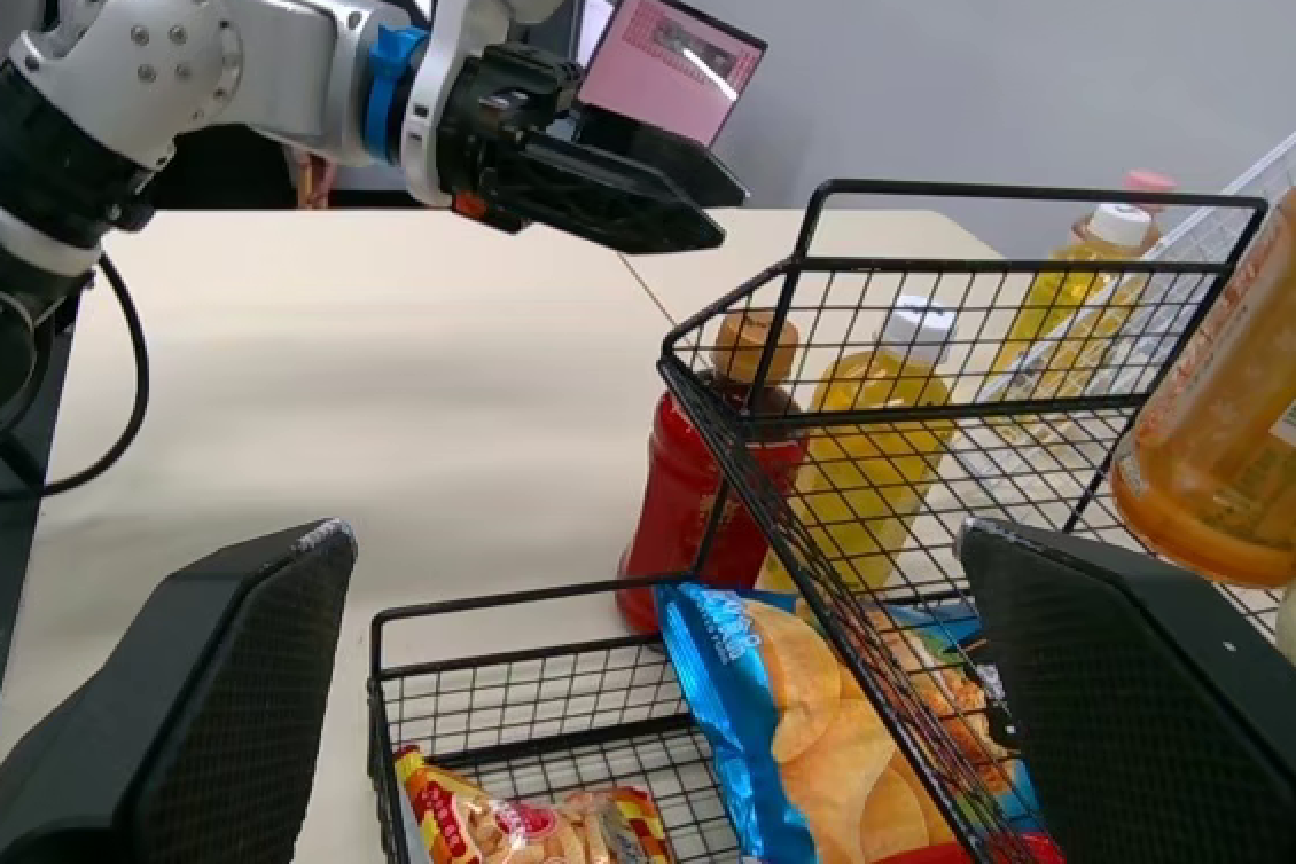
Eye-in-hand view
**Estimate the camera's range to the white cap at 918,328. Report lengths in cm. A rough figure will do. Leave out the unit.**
35

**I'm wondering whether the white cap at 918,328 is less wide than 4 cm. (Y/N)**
Y

